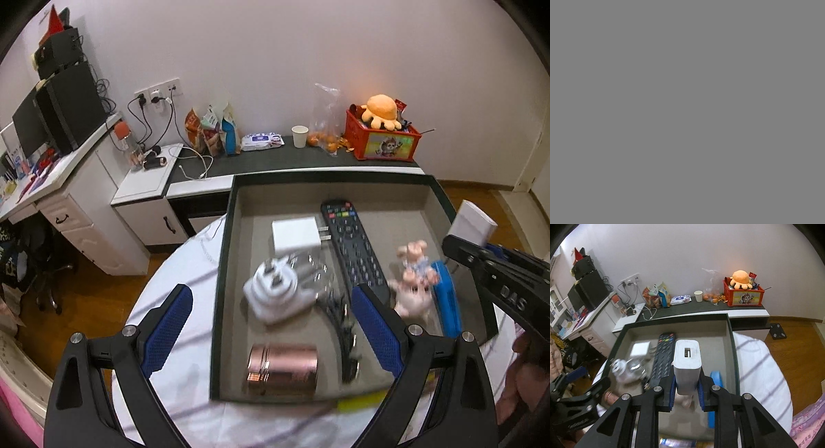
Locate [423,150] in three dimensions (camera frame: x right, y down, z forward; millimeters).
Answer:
(990, -496, 1040)

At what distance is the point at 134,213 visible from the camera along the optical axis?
82.9 centimetres

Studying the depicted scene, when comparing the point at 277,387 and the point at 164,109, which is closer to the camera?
the point at 277,387

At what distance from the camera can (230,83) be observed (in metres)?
0.771

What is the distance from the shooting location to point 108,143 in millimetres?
724

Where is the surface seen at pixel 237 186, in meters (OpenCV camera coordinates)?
(-0.039, -0.049, 0.249)

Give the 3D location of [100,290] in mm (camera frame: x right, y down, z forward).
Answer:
(-1054, 393, 961)

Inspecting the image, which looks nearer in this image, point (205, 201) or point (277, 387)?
point (277, 387)

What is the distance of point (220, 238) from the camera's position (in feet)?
0.858

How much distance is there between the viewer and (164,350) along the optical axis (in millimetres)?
73

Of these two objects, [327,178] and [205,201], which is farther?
[205,201]

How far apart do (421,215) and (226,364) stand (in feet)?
1.030

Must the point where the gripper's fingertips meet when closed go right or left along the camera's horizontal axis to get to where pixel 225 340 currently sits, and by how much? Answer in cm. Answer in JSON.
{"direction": "left", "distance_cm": 3.9}

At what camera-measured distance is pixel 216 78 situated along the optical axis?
2.451ft

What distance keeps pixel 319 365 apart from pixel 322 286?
7.8 cm

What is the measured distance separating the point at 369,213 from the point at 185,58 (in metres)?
0.953

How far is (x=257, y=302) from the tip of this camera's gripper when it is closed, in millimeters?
55

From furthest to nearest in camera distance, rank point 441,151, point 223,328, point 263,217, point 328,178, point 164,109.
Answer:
1. point 441,151
2. point 164,109
3. point 263,217
4. point 328,178
5. point 223,328

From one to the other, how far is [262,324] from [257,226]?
0.121 meters

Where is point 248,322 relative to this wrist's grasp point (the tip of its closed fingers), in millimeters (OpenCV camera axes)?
(-21, 60, 63)

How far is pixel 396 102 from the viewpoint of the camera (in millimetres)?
799

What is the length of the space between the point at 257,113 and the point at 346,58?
50.0cm

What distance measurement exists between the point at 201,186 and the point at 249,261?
0.659m

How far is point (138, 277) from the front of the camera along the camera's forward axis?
1017 millimetres

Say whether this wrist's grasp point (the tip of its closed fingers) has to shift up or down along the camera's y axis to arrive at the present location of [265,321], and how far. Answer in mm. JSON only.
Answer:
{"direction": "down", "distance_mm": 59}

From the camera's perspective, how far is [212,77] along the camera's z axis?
73.9 centimetres

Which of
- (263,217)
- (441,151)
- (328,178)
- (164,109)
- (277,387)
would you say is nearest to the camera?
(277,387)
